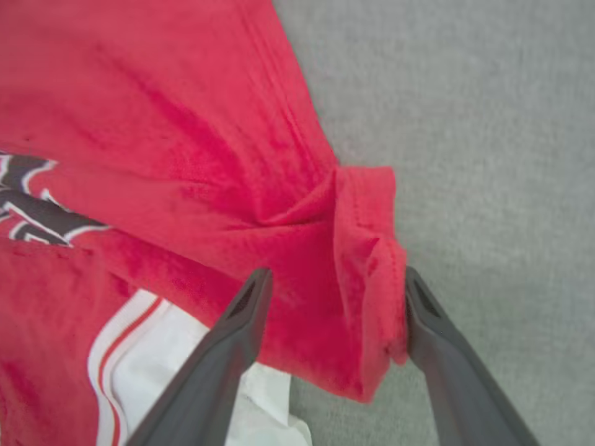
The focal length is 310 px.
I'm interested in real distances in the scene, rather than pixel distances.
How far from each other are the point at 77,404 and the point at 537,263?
0.787ft

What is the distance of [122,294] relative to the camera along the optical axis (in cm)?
15.3

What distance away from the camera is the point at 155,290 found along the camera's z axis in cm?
14.5

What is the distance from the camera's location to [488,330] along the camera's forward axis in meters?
0.135

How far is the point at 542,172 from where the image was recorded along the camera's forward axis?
14.0 centimetres

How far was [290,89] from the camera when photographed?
0.470 feet

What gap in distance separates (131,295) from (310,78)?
143 mm

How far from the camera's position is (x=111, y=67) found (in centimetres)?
15.7

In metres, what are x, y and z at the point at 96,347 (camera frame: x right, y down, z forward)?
(-0.095, 0.059, 0.152)

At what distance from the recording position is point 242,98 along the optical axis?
145 mm

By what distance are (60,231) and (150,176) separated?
0.153 feet

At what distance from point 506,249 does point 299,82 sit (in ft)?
0.417

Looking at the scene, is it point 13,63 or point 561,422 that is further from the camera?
point 13,63

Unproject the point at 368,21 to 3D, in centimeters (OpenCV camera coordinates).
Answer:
(3.9, -11.2, 16.4)

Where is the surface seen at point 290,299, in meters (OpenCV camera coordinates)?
(-0.003, 0.033, 0.134)

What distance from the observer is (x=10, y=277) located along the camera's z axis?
0.169 metres

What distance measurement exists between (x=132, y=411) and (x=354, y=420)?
103 millimetres

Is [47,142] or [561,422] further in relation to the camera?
[47,142]

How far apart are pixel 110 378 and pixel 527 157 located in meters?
0.228

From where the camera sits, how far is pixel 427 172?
5.83 inches
